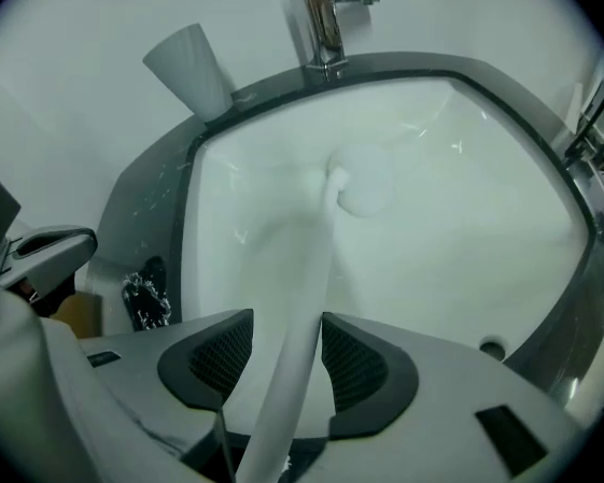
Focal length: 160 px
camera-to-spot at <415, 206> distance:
202 millimetres
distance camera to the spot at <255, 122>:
181 millimetres
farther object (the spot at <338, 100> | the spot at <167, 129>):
the spot at <167, 129>
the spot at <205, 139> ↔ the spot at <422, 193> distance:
324 millimetres
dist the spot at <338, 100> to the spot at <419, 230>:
208 millimetres
